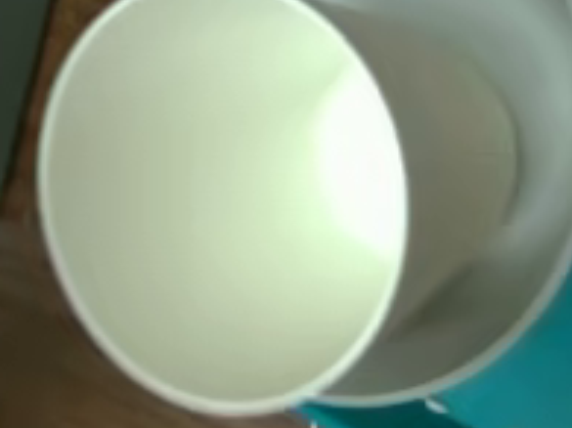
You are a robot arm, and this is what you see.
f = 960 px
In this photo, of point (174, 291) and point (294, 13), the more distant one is point (174, 291).
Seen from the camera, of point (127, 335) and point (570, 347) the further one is point (570, 347).
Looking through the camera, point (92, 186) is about 0.18 m away.
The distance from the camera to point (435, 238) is 0.16 m.
